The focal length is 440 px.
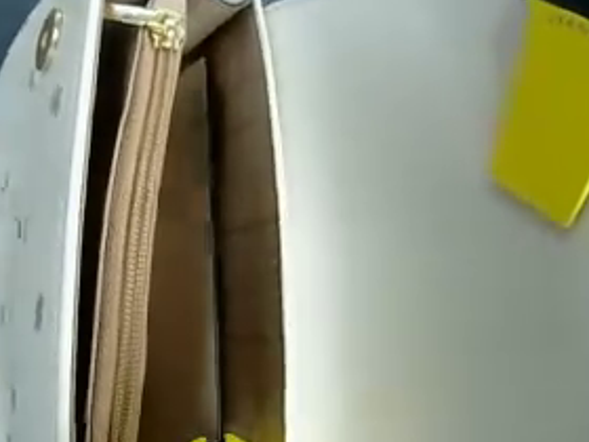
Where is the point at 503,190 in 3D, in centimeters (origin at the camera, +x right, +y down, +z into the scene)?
(4.8, -0.8, 9.3)

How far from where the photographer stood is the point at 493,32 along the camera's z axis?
9.3cm

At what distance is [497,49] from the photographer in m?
0.09

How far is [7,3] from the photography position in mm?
175

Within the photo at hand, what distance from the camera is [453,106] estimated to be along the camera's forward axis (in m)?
0.10

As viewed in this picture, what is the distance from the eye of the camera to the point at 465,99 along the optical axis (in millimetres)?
100

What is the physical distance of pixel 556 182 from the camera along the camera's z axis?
8.0 centimetres

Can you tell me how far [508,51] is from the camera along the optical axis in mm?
91

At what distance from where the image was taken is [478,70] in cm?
9.7

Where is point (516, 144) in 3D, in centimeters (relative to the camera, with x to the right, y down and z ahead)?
(4.8, -1.7, 8.6)

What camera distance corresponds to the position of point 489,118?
96 millimetres

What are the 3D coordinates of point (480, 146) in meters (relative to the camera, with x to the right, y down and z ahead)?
(0.044, -0.018, 0.098)
